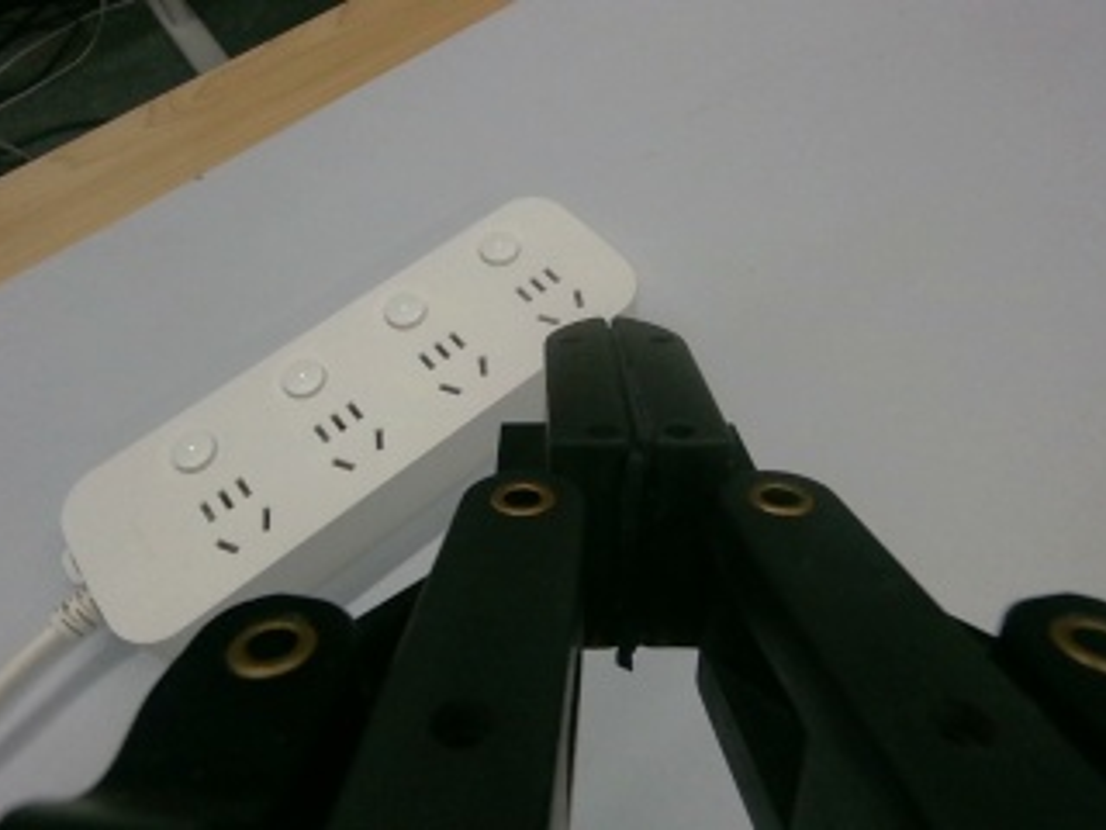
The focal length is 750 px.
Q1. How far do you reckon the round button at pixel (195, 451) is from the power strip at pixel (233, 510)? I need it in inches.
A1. 1.0 in

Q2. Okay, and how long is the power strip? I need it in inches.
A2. 7.9 in

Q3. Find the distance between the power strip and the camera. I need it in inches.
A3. 9.2 in

